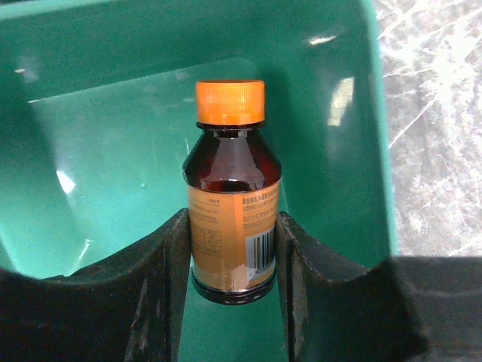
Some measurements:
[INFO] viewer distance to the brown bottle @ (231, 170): 113 millimeters
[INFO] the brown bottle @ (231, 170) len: 92 millimeters
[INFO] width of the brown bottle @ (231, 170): 38 millimeters
